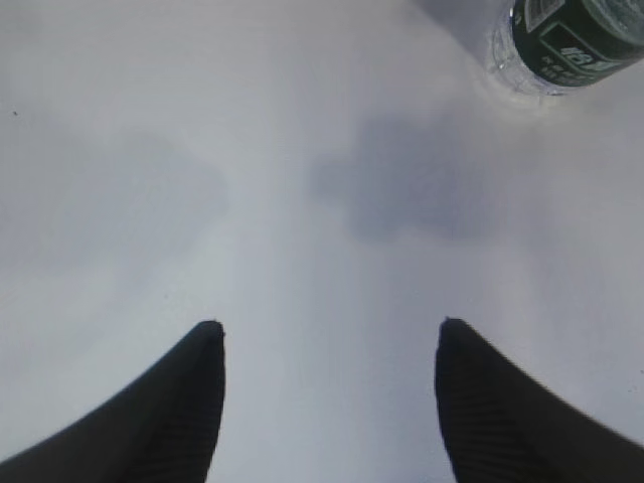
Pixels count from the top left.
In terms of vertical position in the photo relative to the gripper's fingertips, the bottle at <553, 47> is further up.
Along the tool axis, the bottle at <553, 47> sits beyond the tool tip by 13 cm.
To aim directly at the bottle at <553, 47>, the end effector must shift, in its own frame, up.
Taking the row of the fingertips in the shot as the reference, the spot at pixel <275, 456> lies below it.
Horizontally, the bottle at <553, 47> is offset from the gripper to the right.
